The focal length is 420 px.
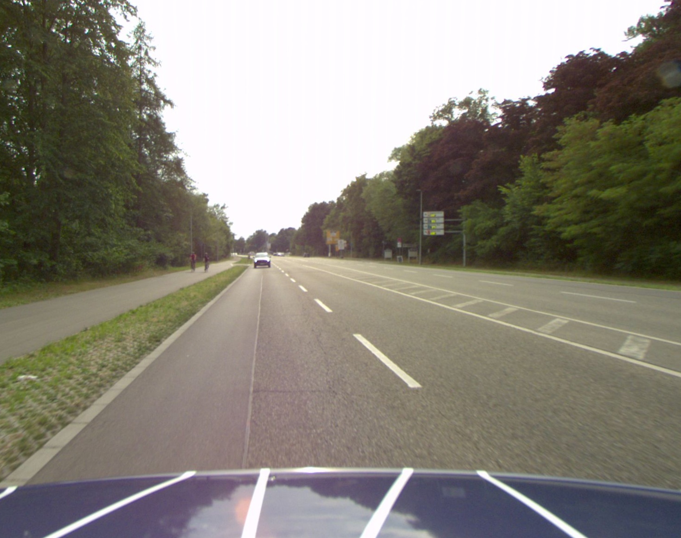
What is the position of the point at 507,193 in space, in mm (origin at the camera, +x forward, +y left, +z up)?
(39021, -13660, 6491)

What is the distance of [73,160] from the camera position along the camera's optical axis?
667 inches

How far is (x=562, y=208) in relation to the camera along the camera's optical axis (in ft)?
89.6

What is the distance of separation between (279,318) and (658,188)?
18366 mm

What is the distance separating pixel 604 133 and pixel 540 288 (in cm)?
848

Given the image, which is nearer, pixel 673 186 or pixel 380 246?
pixel 673 186

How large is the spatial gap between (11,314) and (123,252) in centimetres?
1560

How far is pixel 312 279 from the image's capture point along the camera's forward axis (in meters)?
24.2

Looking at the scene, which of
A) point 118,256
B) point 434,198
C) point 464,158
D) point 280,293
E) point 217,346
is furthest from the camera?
point 434,198

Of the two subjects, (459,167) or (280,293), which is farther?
(459,167)

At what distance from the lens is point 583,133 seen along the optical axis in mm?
23795

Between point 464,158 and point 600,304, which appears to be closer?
point 600,304

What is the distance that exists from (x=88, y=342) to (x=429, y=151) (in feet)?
160

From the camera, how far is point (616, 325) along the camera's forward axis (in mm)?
9711

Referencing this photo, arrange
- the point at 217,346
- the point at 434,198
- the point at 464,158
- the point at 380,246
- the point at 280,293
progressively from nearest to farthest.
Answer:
the point at 217,346, the point at 280,293, the point at 464,158, the point at 434,198, the point at 380,246

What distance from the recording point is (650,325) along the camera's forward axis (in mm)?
9683

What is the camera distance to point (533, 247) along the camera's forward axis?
3313 centimetres

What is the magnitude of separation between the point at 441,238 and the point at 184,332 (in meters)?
43.4

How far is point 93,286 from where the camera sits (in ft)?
60.0

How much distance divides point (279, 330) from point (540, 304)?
7914mm

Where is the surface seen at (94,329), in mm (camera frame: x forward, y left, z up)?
(8668, 5538, -1361)

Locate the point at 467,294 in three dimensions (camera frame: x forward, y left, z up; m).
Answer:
(15.69, -4.17, -0.87)

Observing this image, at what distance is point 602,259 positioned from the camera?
26.7m
